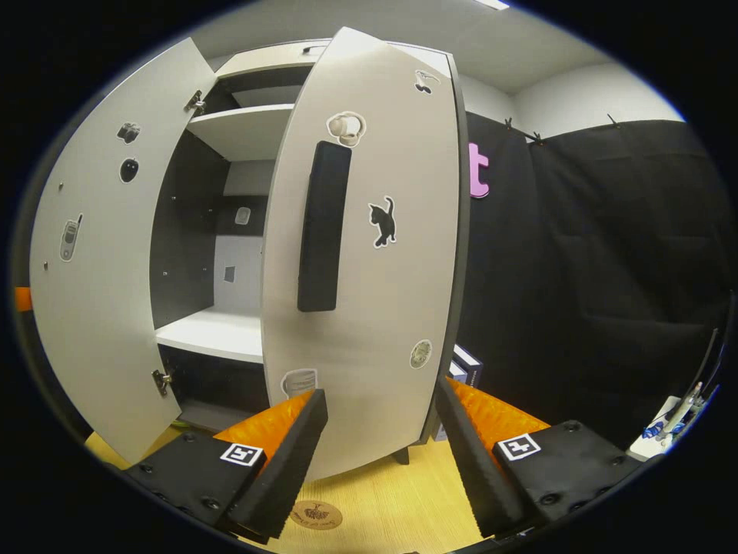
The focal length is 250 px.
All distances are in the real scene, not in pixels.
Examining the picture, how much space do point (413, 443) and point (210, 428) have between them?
0.390 meters

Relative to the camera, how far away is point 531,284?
34.98 inches

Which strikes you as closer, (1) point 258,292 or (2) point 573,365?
(1) point 258,292

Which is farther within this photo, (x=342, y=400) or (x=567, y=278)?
(x=567, y=278)

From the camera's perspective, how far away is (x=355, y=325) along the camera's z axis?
25.2 cm

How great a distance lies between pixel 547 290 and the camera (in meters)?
0.844

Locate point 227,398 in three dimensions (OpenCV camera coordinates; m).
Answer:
(-0.312, 0.298, 0.406)

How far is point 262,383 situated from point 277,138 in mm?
641

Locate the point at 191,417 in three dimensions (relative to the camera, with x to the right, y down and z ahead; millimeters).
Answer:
(-348, 305, 304)

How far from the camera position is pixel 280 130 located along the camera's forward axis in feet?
1.254

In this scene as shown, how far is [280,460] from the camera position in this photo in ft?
0.207

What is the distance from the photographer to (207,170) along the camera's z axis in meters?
0.427

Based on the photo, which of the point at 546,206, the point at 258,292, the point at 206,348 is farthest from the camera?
the point at 546,206

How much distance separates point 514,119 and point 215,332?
1621mm

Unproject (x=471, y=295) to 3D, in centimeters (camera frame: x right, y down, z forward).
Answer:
(38.3, 7.5, 85.4)

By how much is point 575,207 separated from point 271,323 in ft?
3.842

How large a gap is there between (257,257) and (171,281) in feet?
0.841

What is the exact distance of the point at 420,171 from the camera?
11.25 inches

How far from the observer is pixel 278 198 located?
185mm

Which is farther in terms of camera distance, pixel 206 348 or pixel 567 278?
pixel 567 278

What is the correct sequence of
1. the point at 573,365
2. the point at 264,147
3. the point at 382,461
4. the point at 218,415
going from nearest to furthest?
1. the point at 218,415
2. the point at 382,461
3. the point at 264,147
4. the point at 573,365

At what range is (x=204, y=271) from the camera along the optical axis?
0.512 metres

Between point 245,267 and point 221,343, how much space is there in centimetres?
31.3
